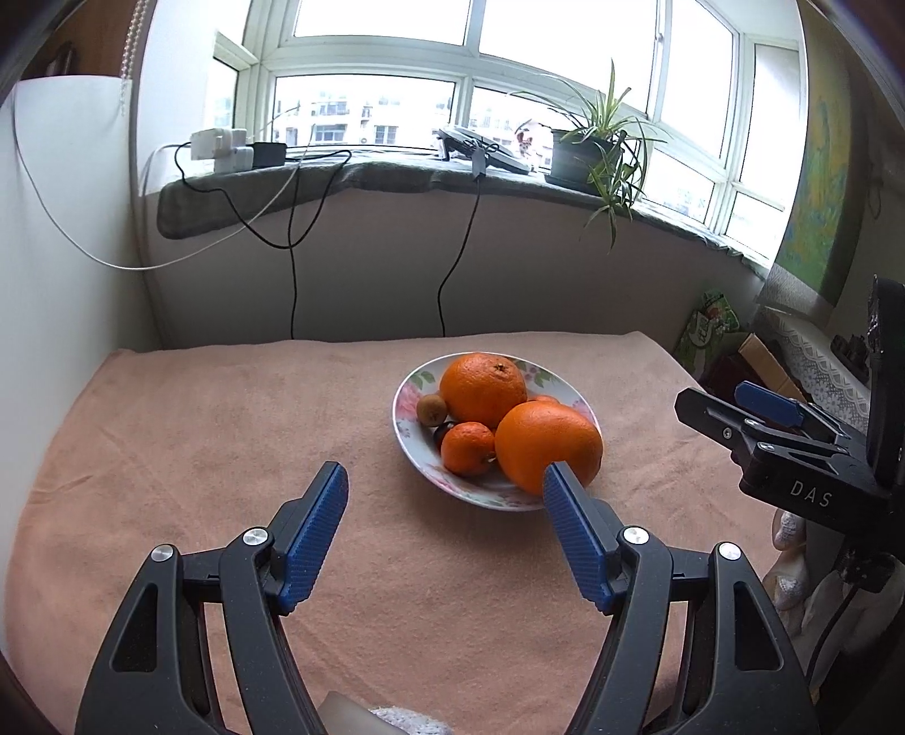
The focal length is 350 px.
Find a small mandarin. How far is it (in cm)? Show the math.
Pixel: (466, 447)
Endpoints: (466, 422), (468, 477)
Span in the image = √((468 − 466)² + (477 − 422)²) = 55 px
True span ≈ 3.9 cm
Depth = focal length × true span / span in the image = 350 × 3.9 / 55 = 24.8 cm
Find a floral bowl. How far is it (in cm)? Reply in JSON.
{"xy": [409, 453], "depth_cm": 23.8}
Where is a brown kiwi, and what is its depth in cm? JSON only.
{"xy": [431, 409], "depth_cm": 27.2}
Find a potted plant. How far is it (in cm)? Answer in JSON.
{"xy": [594, 153], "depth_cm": 44.4}
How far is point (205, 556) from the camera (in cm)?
6.4
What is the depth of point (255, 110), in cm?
74.4
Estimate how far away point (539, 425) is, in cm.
20.8
